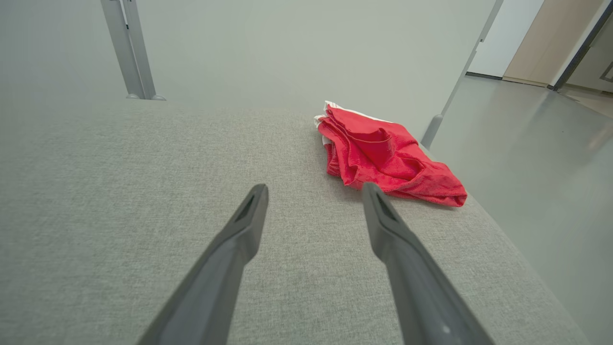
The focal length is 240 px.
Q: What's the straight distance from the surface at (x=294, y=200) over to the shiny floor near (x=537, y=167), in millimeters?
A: 2141 mm
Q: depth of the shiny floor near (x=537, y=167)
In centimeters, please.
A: 161.5 cm from the camera.
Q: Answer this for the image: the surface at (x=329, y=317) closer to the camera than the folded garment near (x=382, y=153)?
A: yep
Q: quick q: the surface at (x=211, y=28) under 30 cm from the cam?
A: nope
